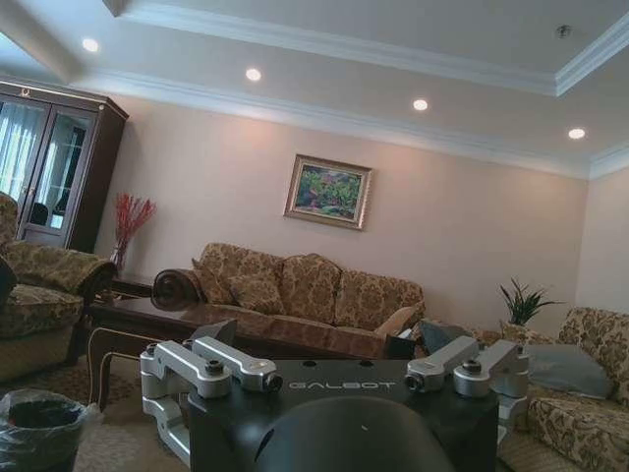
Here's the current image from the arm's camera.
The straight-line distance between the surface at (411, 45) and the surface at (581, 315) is 2.21 meters.
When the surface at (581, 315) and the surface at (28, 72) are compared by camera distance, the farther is the surface at (28, 72).
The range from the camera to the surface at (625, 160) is 3.45 meters.
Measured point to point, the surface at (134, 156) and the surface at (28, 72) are 1.38 meters apart.
